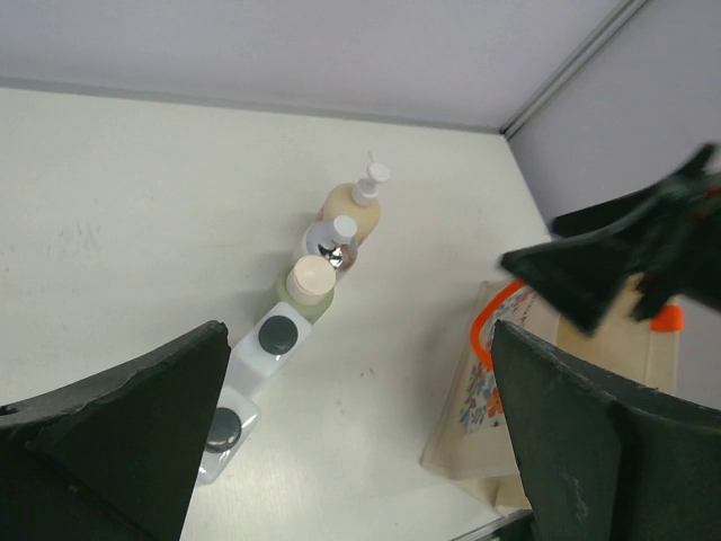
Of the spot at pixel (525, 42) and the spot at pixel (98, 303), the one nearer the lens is the spot at pixel (98, 303).
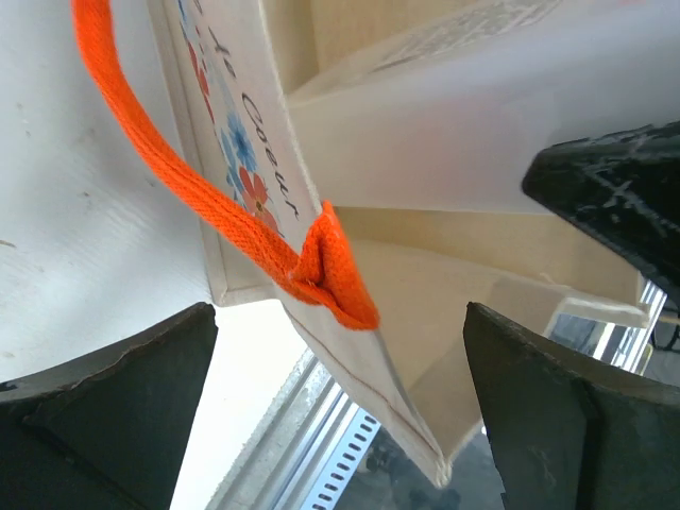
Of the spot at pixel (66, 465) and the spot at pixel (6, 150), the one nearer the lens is the spot at pixel (66, 465).
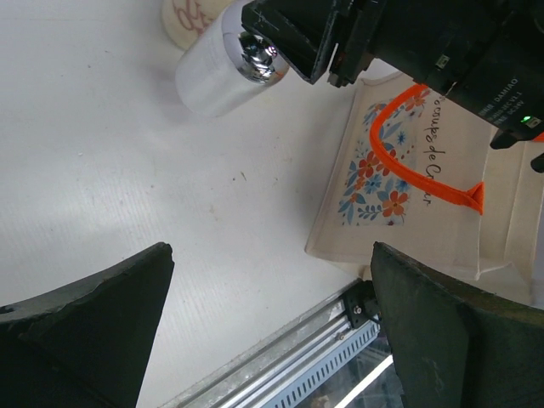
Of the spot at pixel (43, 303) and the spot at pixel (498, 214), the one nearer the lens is the spot at pixel (43, 303).
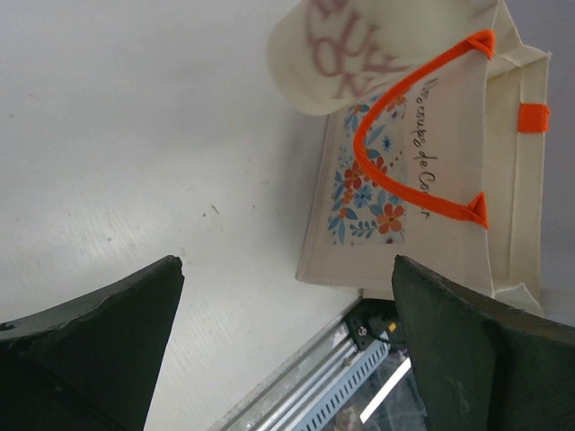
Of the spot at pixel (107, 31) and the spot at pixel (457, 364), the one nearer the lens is the spot at pixel (457, 364).
